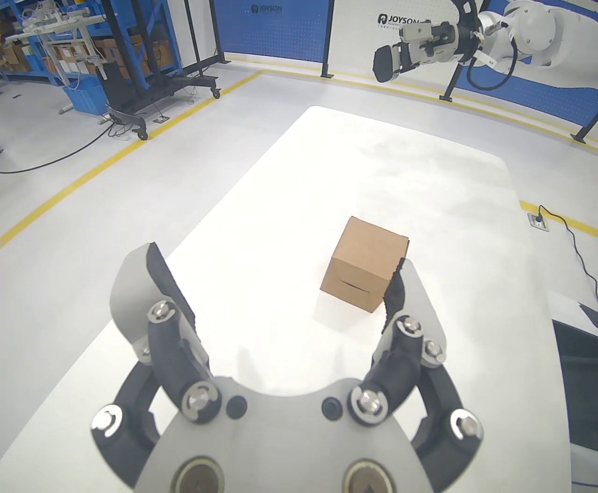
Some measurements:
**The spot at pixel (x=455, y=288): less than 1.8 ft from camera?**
yes

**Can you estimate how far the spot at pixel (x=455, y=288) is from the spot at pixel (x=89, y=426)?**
Estimated: 1.6 ft.

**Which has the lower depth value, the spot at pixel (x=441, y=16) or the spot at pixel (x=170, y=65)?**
the spot at pixel (x=441, y=16)

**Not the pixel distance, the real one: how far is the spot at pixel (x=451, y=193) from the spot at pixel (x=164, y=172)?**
Estimated: 5.4 ft.

